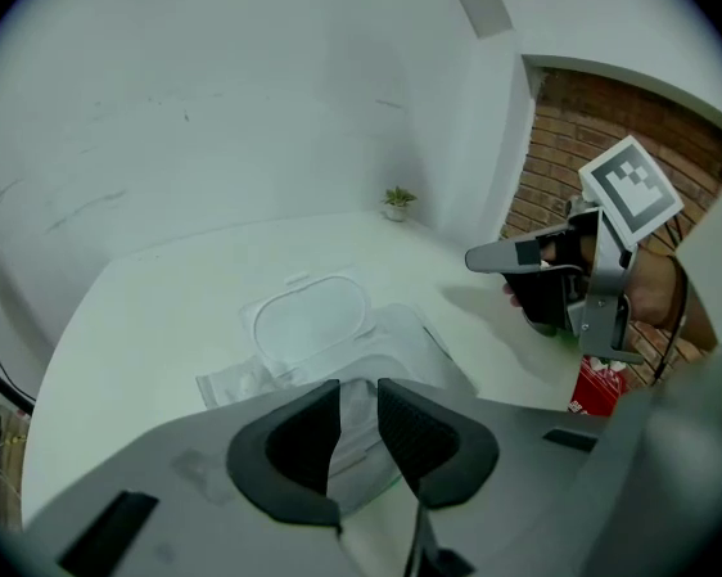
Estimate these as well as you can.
* **point (447,117) depth beyond point (323,154) (inches):** 3.4
